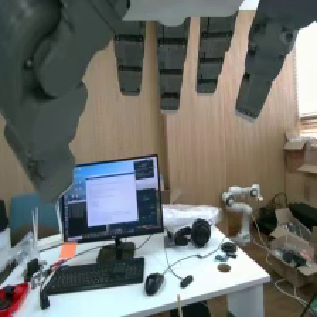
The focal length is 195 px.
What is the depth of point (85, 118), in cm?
263.5
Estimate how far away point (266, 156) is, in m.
3.03
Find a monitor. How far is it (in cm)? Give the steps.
Pixel: (113, 201)
Opposite edges: (61, 210), (160, 202)
Span in pixels = √((160 − 61)² + (210 − 202)²) = 99 px
Real span ≈ 54.2 cm
Distance from the camera = focal length × real span / span in pixels = 195 × 54.2 / 99 = 106.8 cm
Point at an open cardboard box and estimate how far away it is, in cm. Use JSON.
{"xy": [285, 217], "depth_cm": 242.0}
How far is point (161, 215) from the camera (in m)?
1.06
